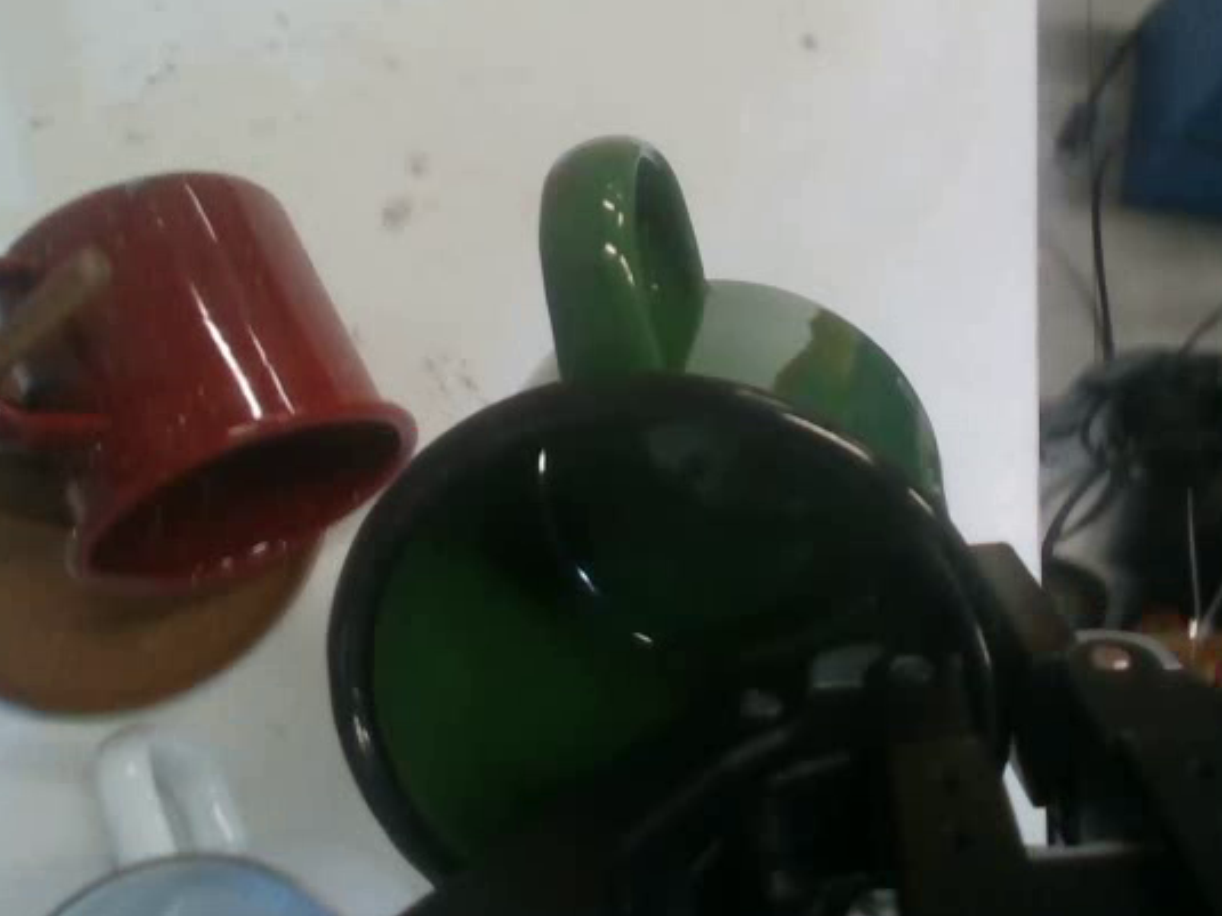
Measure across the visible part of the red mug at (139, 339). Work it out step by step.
Actual size ≈ 12.5 cm
Endpoints: (60, 210), (274, 558)
Apparent size = √((274 - 60)² + (558 - 210)²) = 409 px
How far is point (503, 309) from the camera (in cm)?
51.0
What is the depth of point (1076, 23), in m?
1.205
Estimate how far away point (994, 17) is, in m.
0.542
